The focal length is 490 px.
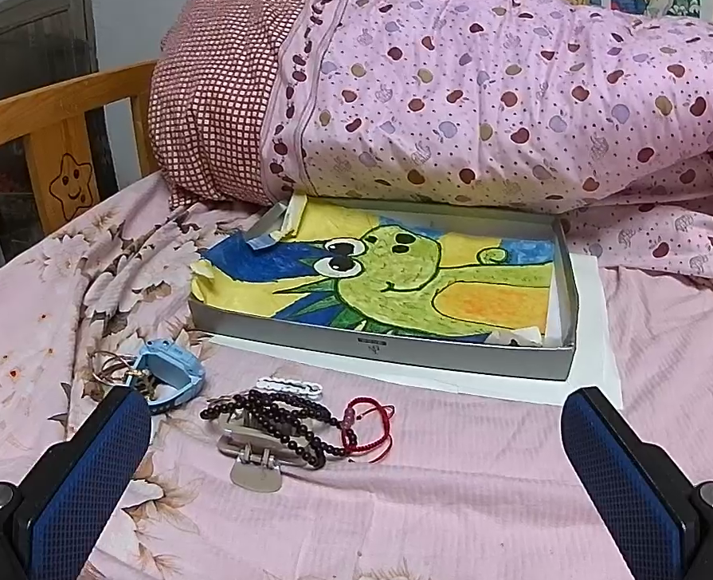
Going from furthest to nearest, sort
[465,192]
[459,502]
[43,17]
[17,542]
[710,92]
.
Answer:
[43,17]
[465,192]
[710,92]
[459,502]
[17,542]

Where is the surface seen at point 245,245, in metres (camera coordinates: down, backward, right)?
(-0.049, -0.537, -0.124)

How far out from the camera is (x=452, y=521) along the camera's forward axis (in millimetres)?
265

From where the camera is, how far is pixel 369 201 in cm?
59.8

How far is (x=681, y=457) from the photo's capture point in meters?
0.27

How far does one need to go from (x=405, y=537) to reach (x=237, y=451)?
0.407ft

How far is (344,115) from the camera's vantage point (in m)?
0.53

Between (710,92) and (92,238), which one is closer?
(710,92)

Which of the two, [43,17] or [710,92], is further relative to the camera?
[43,17]

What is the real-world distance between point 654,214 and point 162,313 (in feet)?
1.77

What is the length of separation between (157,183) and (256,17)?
29.7 centimetres

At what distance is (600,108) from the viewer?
1.365 ft

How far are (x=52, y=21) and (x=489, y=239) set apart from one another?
164.4 centimetres

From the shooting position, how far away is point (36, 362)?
1.256ft

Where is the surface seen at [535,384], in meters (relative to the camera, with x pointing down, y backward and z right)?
(0.077, -0.365, 0.141)

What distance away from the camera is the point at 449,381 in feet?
1.25

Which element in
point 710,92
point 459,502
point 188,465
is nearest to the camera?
point 459,502

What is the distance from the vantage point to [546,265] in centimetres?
50.4

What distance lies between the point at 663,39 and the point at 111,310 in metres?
0.67

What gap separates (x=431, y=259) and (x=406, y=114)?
0.16 m

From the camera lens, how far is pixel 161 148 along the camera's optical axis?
63.8cm

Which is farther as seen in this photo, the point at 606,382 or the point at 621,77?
the point at 621,77

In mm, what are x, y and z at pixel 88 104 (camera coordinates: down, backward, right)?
(-269, -617, -404)
